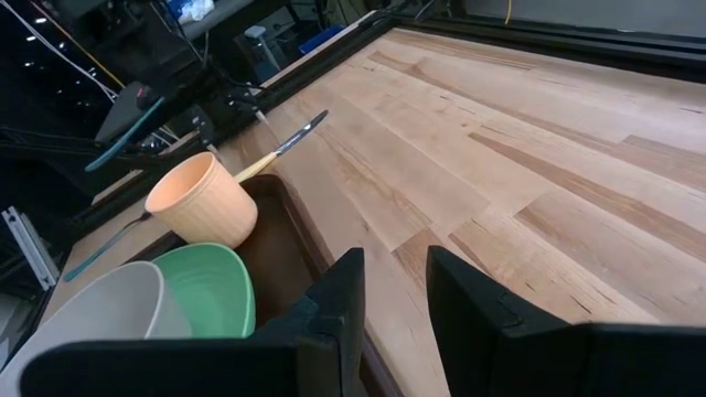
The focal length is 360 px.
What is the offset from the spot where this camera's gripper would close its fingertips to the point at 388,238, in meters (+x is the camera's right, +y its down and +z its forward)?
(0.015, 0.015, 0.205)

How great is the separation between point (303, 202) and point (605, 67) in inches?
13.17

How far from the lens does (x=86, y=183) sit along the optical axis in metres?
0.669

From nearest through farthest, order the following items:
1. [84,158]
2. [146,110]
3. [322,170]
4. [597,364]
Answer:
[597,364]
[322,170]
[84,158]
[146,110]

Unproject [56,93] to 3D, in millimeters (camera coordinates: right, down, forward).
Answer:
(-2264, -797, 2643)

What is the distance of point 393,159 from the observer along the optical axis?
15.41 inches

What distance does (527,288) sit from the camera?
23.0 centimetres

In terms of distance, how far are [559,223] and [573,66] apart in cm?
20.6

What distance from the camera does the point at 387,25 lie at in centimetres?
69.8

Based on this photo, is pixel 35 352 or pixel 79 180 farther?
pixel 79 180

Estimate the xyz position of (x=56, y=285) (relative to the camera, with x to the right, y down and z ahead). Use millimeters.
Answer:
(-477, 134, 557)

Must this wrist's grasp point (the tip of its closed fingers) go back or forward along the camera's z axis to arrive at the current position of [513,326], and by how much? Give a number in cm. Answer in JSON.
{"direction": "back", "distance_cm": 5.0}

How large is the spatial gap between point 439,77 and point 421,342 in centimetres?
35.6

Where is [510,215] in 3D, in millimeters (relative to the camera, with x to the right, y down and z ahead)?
(115, 12, 274)

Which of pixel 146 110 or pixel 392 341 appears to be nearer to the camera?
pixel 392 341

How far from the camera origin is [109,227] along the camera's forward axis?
24.74 inches

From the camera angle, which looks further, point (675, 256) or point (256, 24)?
point (256, 24)

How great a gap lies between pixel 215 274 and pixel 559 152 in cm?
33.5

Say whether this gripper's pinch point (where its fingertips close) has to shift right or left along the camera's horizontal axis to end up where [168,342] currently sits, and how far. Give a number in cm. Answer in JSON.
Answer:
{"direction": "left", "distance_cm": 3.0}

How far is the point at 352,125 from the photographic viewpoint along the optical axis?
489 millimetres

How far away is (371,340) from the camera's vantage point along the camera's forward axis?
253 mm

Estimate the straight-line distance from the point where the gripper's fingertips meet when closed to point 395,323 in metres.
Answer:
0.161

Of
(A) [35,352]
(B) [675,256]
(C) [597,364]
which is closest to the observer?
(C) [597,364]

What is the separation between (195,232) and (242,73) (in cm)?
70.2

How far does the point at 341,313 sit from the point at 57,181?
812 millimetres

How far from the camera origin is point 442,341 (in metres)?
0.087

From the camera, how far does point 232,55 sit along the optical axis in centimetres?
94.3
